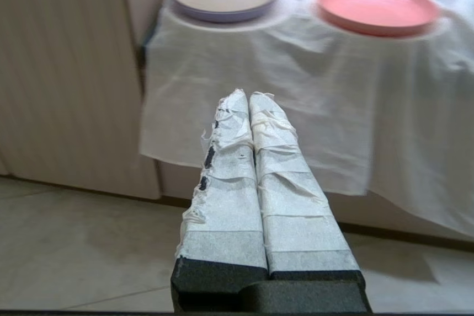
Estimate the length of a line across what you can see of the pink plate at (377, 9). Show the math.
Actual size ≈ 19.6 cm
Edge pixels: (317, 1), (437, 17)
Apparent size = √((437 − 317)² + (17 − 1)²) = 121 px
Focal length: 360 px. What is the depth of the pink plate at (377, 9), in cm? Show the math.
Depth = focal length × actual size ÷ apparent size = 360 × 19.6 ÷ 121 = 58.3 cm
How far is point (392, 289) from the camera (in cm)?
73.8
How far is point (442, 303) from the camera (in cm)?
71.6
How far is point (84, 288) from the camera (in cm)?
75.7
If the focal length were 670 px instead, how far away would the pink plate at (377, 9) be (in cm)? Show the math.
Depth = focal length × actual size ÷ apparent size = 670 × 19.6 ÷ 121 = 108.5 cm
